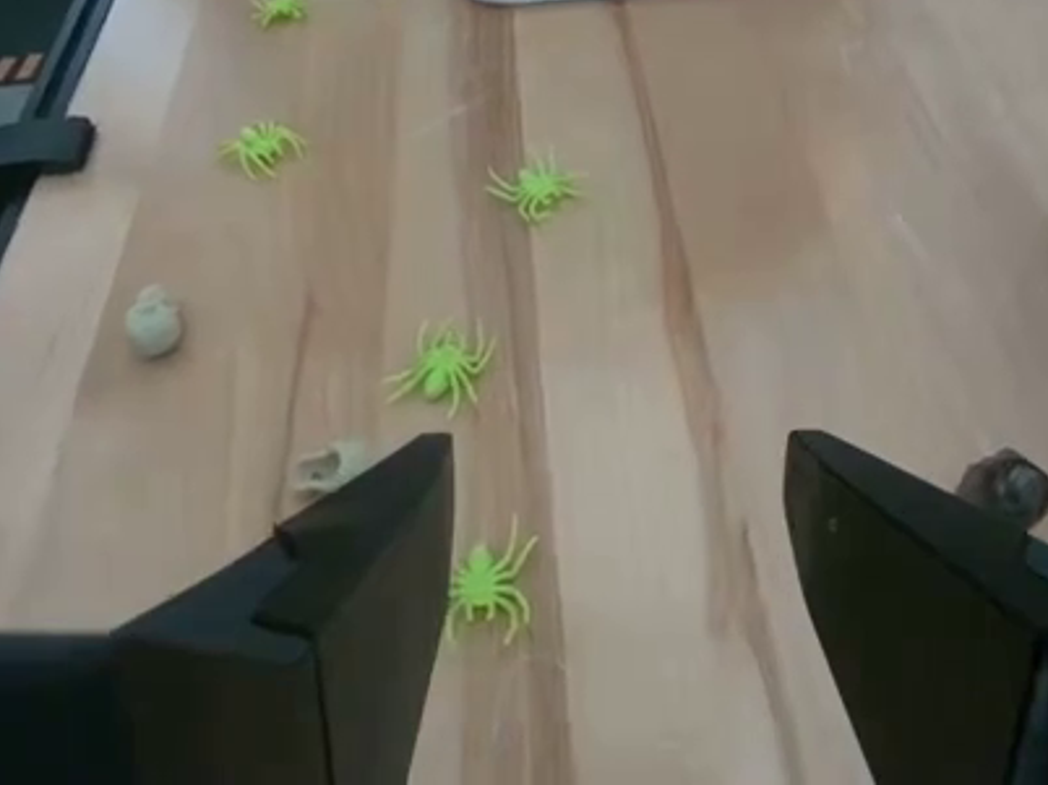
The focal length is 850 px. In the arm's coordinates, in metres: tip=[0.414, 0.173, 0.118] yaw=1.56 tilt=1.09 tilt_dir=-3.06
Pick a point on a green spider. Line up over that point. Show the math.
Green spider: pixel (454, 363)
Where the gripper would land: (665, 706)
Gap right in the picture ≈ -0.050 m
Gap up in the picture ≈ 0.092 m
Picture right, in the arm's axes = (cos(yaw), sin(yaw)) = (cos(1.56), sin(1.56)) = (0.011, 1.000)
Picture up, in the arm's axes = (-sin(yaw), cos(yaw)) = (-1.000, 0.011)
Move = gap right × picture right + gap up × picture up = -0.050 × (0.011, 1.000) + 0.092 × (-1.000, 0.011) = (-0.093, -0.049) m
Target = tip + move = (0.414, 0.173) + (-0.093, -0.049) = (0.321, 0.124) m
Length of the move = √((-0.093)² + (-0.049)²) = 0.105 m
Already lined up (within 0.02 m)? 0.105 ≥ 0.02, so no
